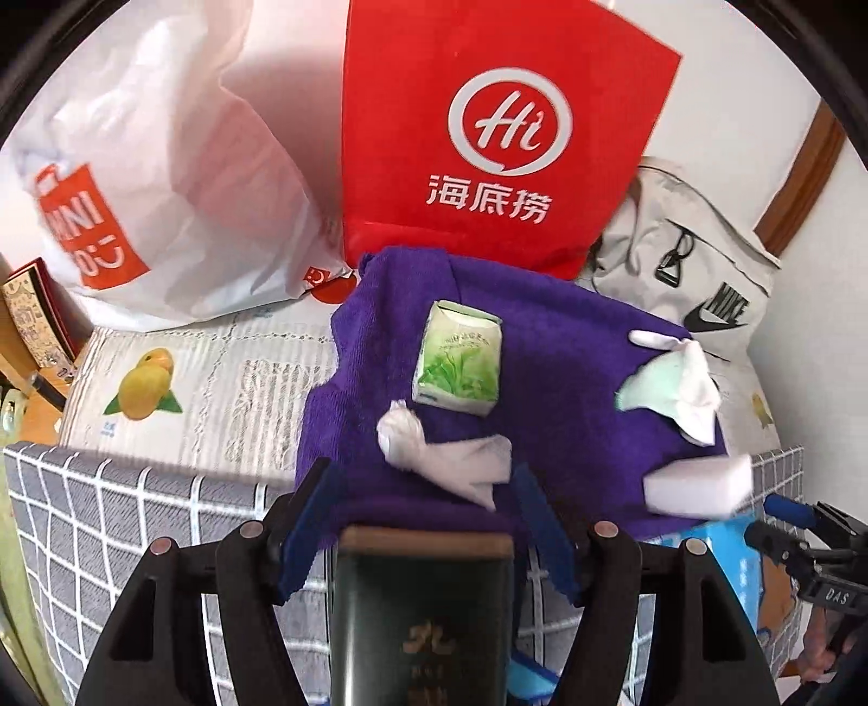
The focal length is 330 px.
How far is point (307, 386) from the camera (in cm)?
22.4
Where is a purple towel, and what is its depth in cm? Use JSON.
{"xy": [568, 351], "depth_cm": 27.4}
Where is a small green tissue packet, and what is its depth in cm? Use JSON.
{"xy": [456, 376], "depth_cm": 21.4}
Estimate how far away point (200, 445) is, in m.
0.18
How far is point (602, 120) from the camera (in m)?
0.16
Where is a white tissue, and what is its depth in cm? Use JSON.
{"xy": [465, 469], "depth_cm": 19.5}
